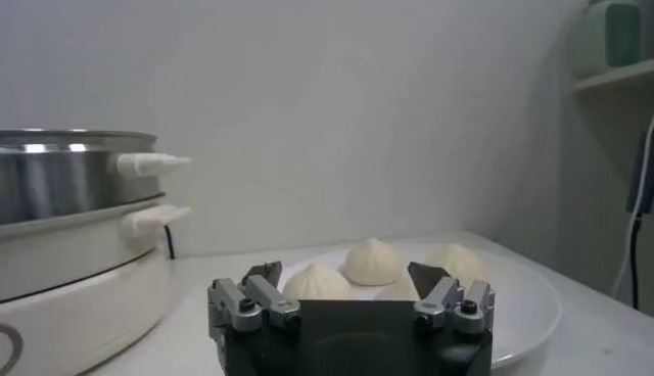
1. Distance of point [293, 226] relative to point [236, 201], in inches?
about 4.8 inches
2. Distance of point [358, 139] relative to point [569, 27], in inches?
about 21.0 inches
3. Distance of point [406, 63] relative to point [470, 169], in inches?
about 10.3 inches
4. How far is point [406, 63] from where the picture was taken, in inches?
about 25.9 inches
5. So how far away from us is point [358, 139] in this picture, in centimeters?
about 66.5 centimeters
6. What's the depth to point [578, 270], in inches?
about 32.1 inches
